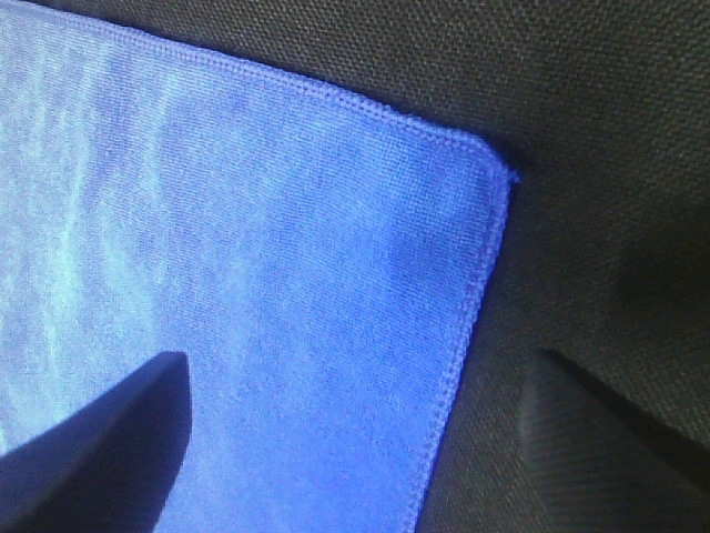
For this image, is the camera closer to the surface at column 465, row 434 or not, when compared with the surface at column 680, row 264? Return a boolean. False
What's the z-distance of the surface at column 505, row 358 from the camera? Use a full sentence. Judging by eye, the surface at column 505, row 358 is 148 millimetres from the camera.
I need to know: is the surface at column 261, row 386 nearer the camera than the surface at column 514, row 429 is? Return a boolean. False
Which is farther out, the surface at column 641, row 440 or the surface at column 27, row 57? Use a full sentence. Checking the surface at column 641, row 440 against the surface at column 27, row 57, the farther from the camera turns out to be the surface at column 27, row 57.
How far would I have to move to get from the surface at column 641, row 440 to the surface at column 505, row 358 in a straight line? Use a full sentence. From the surface at column 641, row 440 to the surface at column 505, row 358 it is 66 millimetres.
